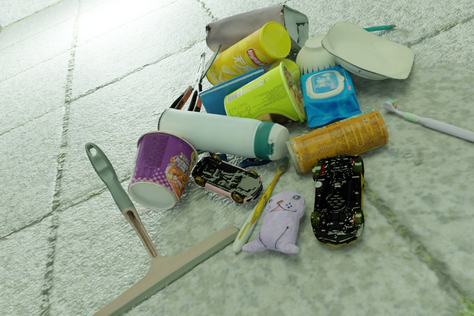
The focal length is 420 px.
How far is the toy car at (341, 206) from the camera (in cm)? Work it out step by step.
Edge pixels: (337, 156), (337, 246)
Physical span parallel to the image plane: about 12.2 cm
Apparent span = 246 - 156 = 90 px
Distance = focal length * physical span / apparent span = 420 * 12.2 / 90 = 56.9 cm
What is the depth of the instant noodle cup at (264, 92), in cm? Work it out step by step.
Edge pixels: (223, 100), (303, 100)
Physical span parallel to the image plane: about 14.3 cm
Apparent span = 303 - 223 = 80 px
Distance = focal length * physical span / apparent span = 420 * 14.3 / 80 = 75.1 cm
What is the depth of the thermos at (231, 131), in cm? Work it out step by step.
Edge pixels: (158, 123), (289, 139)
Physical span parallel to the image plane: about 22.5 cm
Apparent span = sqrt((289 - 158)^2 + (139 - 123)^2) = 132 px
Distance = focal length * physical span / apparent span = 420 * 22.5 / 132 = 71.6 cm
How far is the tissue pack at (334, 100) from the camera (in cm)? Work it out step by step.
Edge pixels: (320, 70), (335, 121)
Physical span parallel to the image plane: about 9.6 cm
Apparent span = sqrt((335 - 320)^2 + (121 - 70)^2) = 53 px
Distance = focal length * physical span / apparent span = 420 * 9.6 / 53 = 76.1 cm
